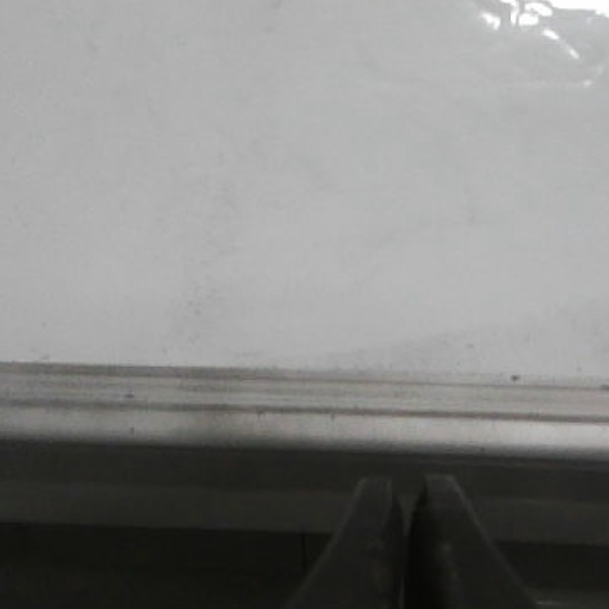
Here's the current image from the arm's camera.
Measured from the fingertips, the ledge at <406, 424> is 0.094 m away.
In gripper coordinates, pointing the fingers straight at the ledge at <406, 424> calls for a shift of 0.002 m right and 0.032 m down.
